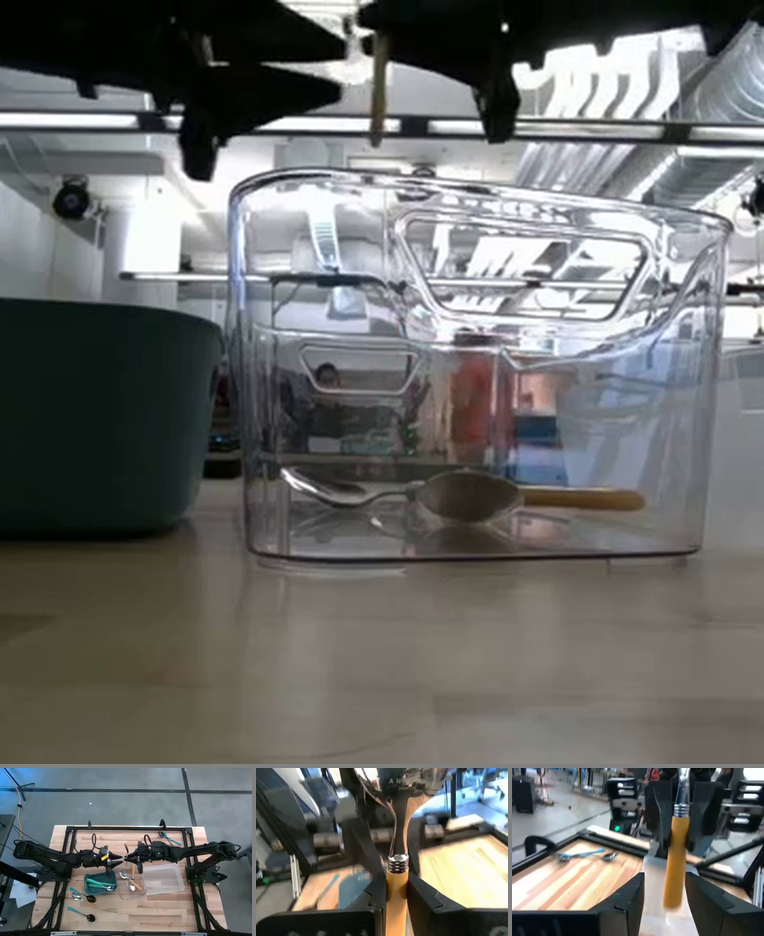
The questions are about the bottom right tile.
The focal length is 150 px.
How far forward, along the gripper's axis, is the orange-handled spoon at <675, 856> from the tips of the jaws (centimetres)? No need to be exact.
2 centimetres

